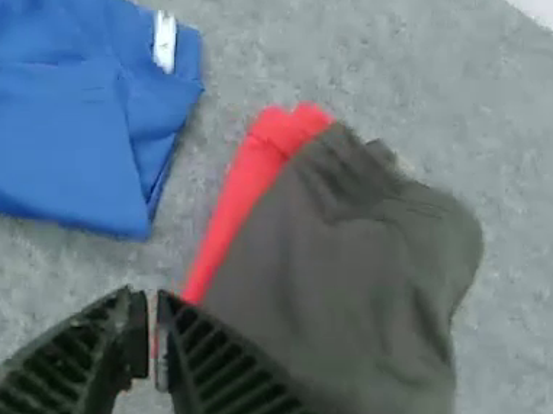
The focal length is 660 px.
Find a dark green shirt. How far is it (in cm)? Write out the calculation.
Pixel: (343, 294)
Edge pixels: (249, 212), (453, 361)
Span in the image = sqrt((453 - 249)^2 + (361 - 212)^2) = 253 px
Actual span: about 14.6 cm
Depth = focal length * actual span / span in the image = 660 * 14.6 / 253 = 38.1 cm
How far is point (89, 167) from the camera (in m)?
0.347
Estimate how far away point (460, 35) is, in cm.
53.4
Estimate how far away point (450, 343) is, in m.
0.383
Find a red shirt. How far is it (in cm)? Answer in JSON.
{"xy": [241, 198], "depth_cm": 37.3}
